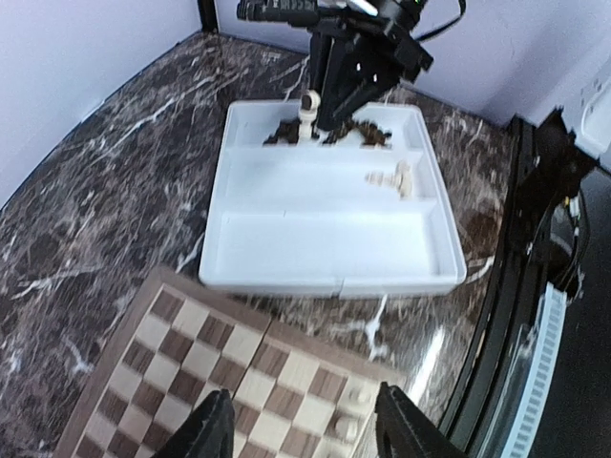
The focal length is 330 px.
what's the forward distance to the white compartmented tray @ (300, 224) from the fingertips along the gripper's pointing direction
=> 29.2 cm
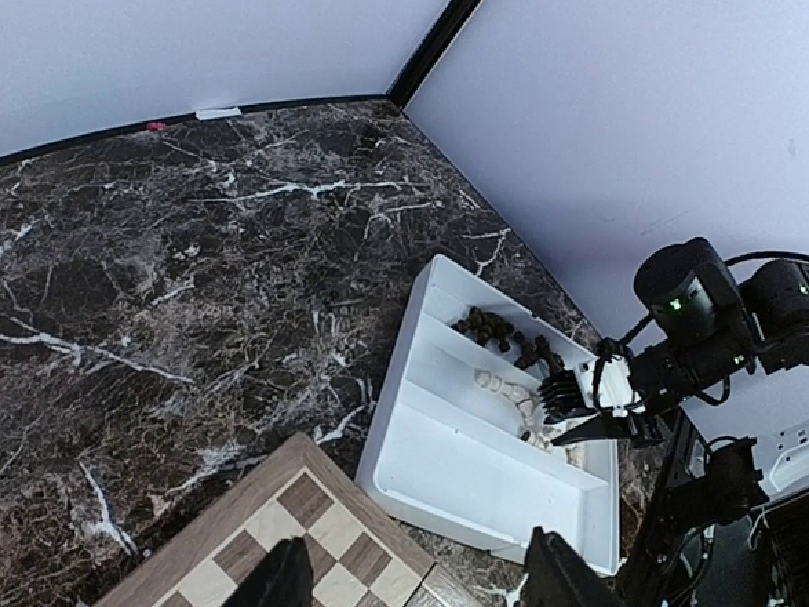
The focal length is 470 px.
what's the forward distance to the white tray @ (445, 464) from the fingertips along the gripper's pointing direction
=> 25.1 cm
